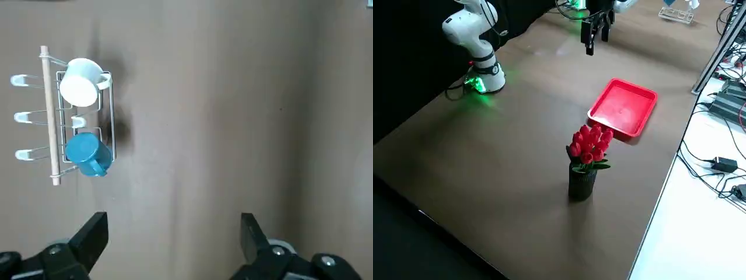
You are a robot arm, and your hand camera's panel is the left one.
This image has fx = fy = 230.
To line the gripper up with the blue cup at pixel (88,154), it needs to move 182 mm left.
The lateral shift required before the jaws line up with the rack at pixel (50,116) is 241 mm left.
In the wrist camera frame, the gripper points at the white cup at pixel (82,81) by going up.
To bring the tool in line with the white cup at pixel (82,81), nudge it left.
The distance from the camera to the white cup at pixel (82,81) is 405 mm.
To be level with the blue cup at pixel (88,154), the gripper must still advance 267 mm.
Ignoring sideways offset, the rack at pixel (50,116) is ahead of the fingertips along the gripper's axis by 253 mm.
